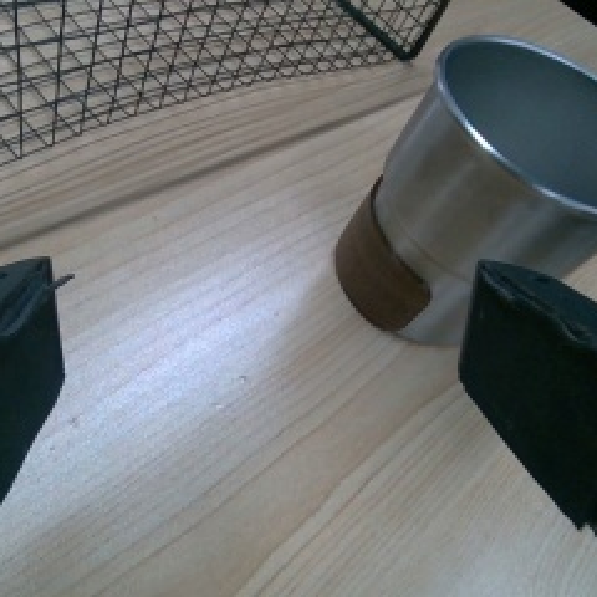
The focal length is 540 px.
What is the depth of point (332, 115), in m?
0.274
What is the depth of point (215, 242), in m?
0.210
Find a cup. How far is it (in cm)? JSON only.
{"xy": [523, 187], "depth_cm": 13.7}
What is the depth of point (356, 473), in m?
0.173
